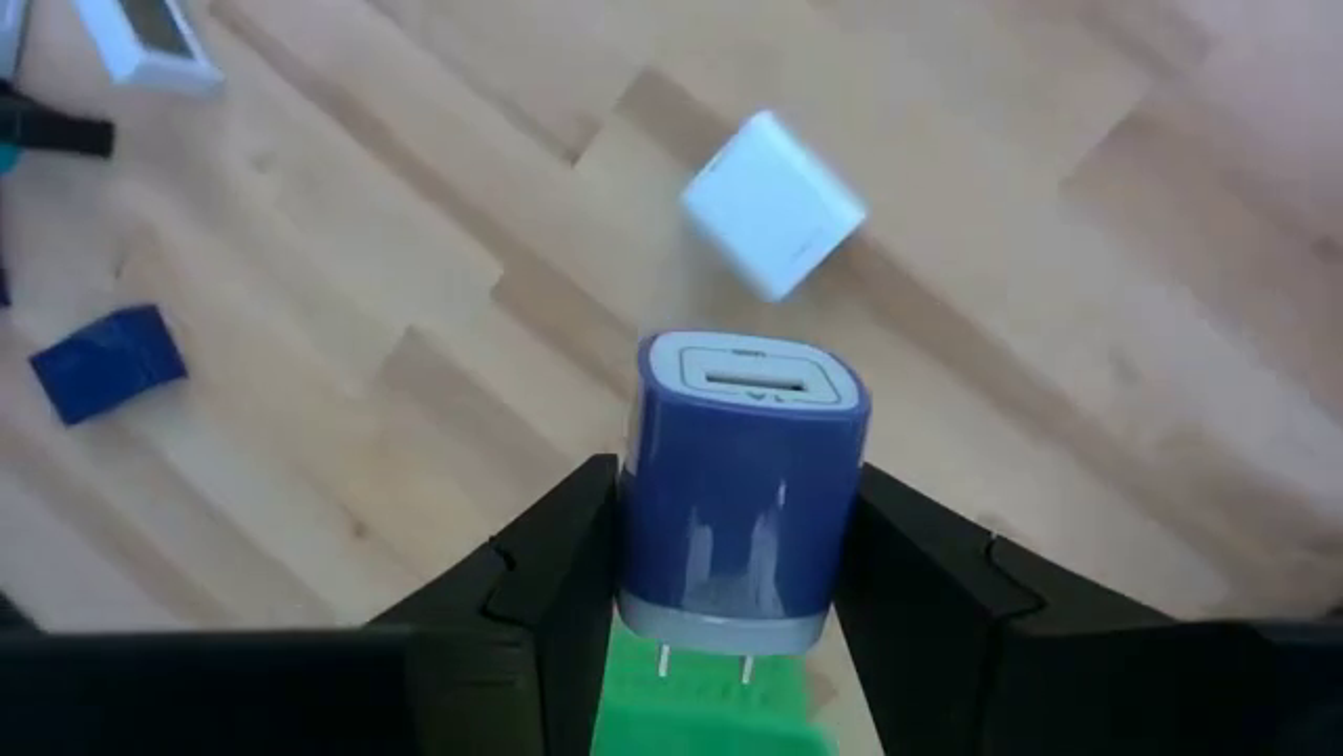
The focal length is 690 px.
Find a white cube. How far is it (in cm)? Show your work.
Location: (775, 204)
Edge pixels: (718, 154), (823, 260)
Apparent size = sqrt((823 - 718)^2 + (260 - 154)^2) = 149 px
Physical size: about 4.4 cm
Distance = focal length * physical size / apparent size = 690 * 4.4 / 149 = 20.4 cm
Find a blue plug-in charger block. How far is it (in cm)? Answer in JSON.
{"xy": [750, 481], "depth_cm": 8.1}
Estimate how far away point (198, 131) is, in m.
0.27
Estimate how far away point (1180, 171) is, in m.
0.20
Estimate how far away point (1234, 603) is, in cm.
21.9
